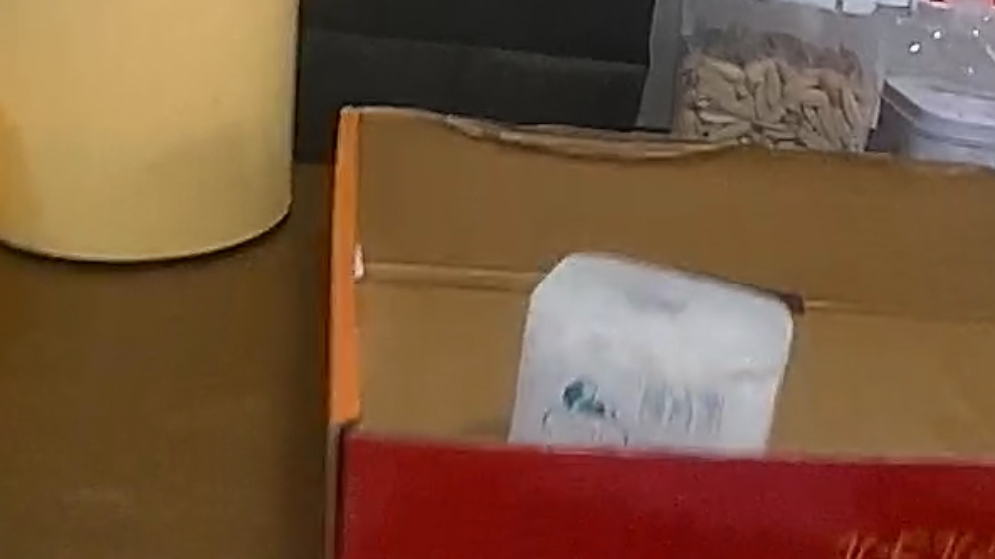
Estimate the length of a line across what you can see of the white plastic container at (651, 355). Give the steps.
Physical size ~ 6.3 cm
Edges: (522, 343), (782, 387)
Size in pixels = sqrt((782 - 522)**2 + (387 - 343)**2) = 264 px
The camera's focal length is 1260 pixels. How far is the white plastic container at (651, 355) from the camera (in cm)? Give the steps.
Depth = focal length * physical size / size in pixels = 1260 * 6.3 / 264 = 30.1 cm
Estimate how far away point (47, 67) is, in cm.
45.7
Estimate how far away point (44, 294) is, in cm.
46.7
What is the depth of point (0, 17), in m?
0.455
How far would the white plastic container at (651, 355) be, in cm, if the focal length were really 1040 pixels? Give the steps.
Depth = focal length * physical size / size in pixels = 1040 * 6.3 / 264 = 24.8 cm
